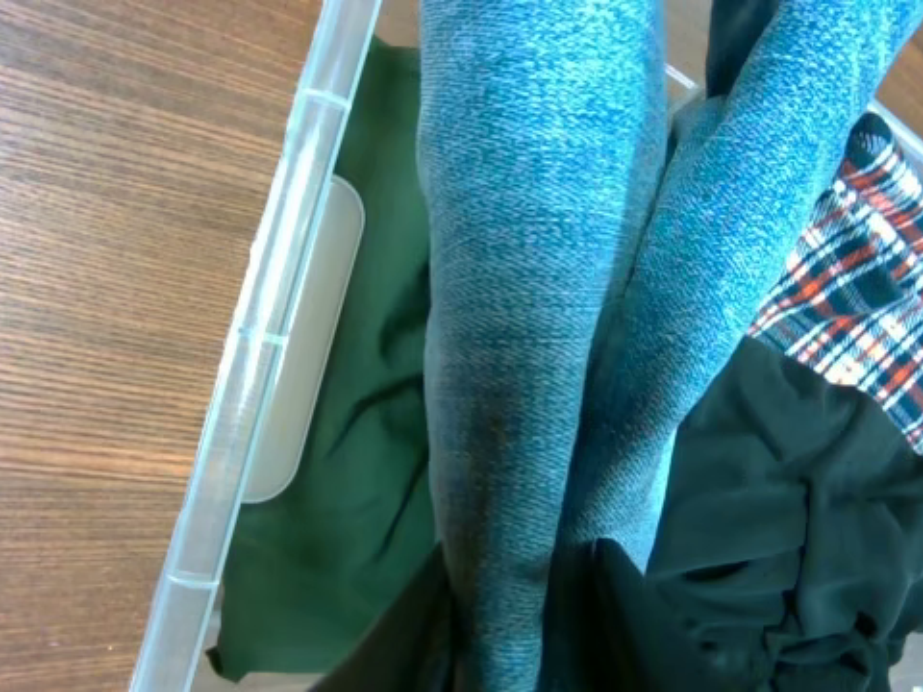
> If this photo were rotated 90 degrees counterclockwise, would the plaid cloth at (881,310) end up nearer the bottom or top?
top
> Hit the plaid cloth at (881,310) from its right side, as seen in the image: would it move toward the picture's middle?
yes
